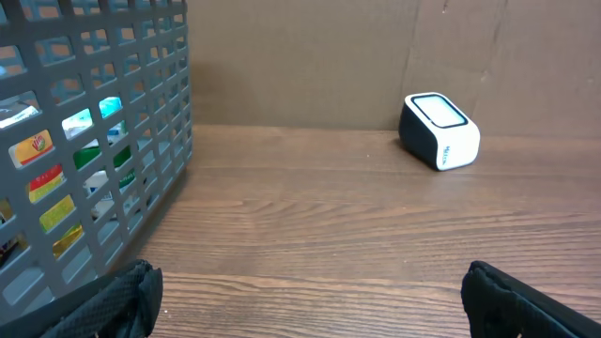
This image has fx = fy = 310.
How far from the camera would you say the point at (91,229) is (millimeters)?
220 millimeters
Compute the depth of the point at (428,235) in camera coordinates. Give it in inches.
14.0 inches
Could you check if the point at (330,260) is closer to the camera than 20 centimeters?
Nope
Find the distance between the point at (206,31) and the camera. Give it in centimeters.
55.2 centimeters
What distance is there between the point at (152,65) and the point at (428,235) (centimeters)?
34.4 centimeters
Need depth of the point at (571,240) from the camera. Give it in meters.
0.351 meters
